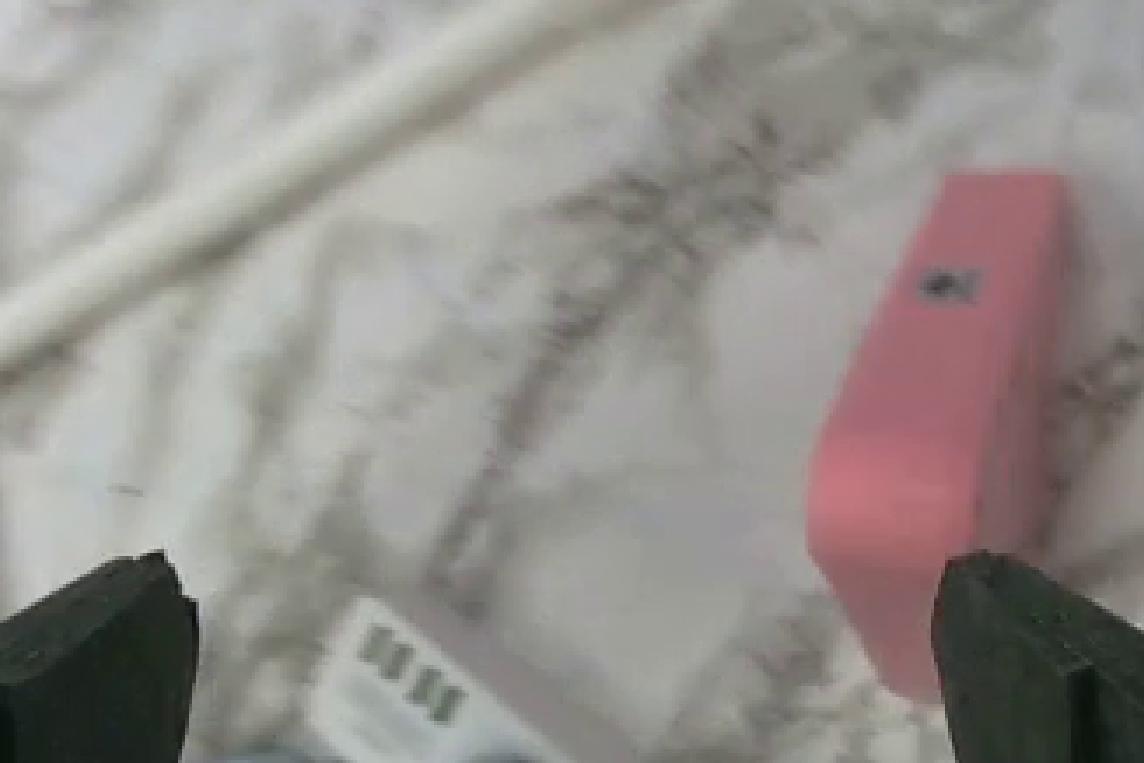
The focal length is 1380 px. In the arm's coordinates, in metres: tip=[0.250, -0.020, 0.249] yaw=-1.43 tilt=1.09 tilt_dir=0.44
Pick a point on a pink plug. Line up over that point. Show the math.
Pink plug: pixel (932, 477)
Going straight down, the gripper lands at: (900, 588)
Error right in the picture ≈ 0.007 m
Error up in the picture ≈ 0.019 m
Picture right, in the arm's axes = (cos(yaw), sin(yaw)) = (cos(-1.43), sin(-1.43)) = (0.140, -0.990)
Picture up, in the arm's axes = (-sin(yaw), cos(yaw)) = (0.990, 0.140)
Move = error right · picture right + error up · picture up = 0.007 · (0.140, -0.990) + 0.019 · (0.990, 0.140) = (0.020, -0.004) m
New position = tip + move = (0.250, -0.020) + (0.020, -0.004) = (0.270, -0.024) m
Distance to move = √(0.020² + (-0.004)²) = 0.02040 m
Lined up to begin with (within 0.02 m)? 0.02040 ≥ 0.02, so no
